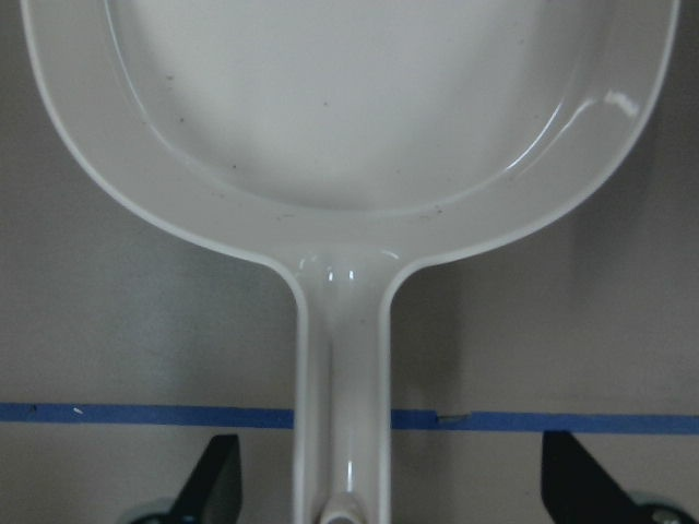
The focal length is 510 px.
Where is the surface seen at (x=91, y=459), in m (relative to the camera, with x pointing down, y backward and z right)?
(0.096, -0.247, -0.127)

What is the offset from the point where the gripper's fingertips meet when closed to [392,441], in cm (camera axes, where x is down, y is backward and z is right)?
(2.8, -8.3, 0.8)

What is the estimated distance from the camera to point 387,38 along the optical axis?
8.33 inches

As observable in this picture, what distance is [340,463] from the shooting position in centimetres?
17.0

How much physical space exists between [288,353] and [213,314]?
0.039 m

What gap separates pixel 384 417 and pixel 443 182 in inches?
4.12

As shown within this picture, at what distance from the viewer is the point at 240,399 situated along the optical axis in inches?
9.49

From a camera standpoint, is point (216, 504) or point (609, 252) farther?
point (609, 252)

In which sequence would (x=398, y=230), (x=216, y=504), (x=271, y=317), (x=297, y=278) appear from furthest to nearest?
(x=271, y=317), (x=398, y=230), (x=297, y=278), (x=216, y=504)

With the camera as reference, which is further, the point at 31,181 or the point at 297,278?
the point at 31,181

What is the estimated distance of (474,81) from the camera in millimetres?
213

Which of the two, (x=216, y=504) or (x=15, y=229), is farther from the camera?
(x=15, y=229)

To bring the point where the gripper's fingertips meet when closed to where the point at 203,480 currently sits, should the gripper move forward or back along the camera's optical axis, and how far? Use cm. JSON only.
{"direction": "back", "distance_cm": 4.1}

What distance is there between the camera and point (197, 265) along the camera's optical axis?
0.231m

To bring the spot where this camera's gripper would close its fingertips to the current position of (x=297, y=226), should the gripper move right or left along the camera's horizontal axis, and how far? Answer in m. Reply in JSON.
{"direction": "left", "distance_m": 0.035}

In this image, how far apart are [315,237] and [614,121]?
12.4cm

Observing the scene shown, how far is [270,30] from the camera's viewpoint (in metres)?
0.211

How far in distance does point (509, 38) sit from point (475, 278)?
0.103 m

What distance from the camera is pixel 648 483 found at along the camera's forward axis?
0.245 m

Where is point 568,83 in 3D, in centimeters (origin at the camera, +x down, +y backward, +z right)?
(-7.5, -20.9, 9.0)

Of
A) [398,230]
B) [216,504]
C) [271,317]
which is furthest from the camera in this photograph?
[271,317]

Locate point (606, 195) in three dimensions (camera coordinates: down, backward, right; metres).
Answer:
(-0.030, -0.223, 0.113)

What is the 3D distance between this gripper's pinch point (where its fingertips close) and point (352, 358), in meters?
0.030

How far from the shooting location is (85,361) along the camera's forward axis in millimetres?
239

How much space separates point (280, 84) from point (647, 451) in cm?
24.1

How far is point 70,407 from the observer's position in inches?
9.57

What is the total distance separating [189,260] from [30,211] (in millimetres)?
75
